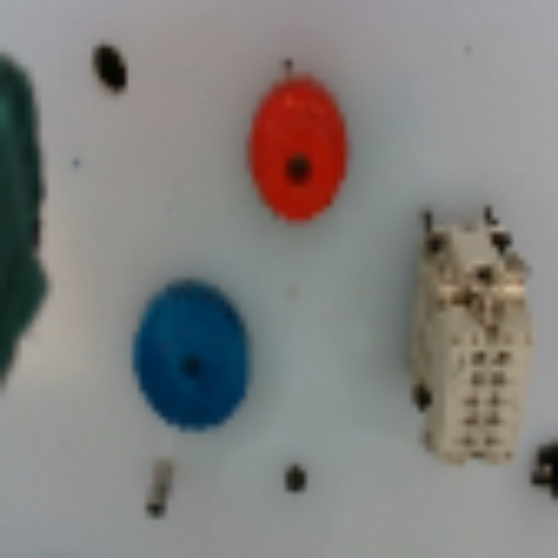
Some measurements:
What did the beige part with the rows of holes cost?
I can't tell its price from a photo.
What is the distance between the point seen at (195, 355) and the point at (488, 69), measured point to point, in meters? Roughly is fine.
0.26 meters
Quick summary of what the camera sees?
A pale surface with a red and a blue oval disc, a beige block-like part with rows of holes, some small dark bits, and something dark green at the left edge.
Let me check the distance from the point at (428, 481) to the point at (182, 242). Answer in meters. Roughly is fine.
0.25 meters
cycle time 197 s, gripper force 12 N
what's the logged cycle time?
197 s
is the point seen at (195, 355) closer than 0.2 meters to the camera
no
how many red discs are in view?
There is one red disc.
